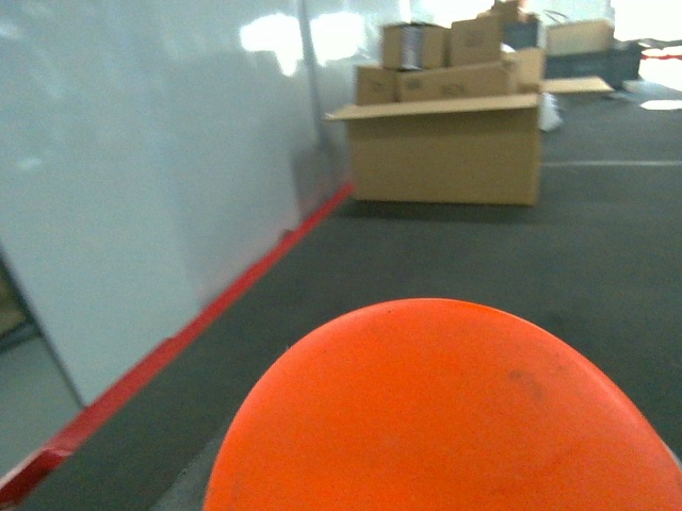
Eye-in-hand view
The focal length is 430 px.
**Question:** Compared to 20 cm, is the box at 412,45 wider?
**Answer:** No

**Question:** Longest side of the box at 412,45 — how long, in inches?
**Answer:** About 5.9 in.

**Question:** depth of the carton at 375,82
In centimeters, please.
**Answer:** Somewhere near 107.5 cm.

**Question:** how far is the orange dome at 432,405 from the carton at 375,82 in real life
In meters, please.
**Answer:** The distance is about 1.115 m.

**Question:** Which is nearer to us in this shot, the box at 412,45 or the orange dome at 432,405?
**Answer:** The orange dome is nearer.

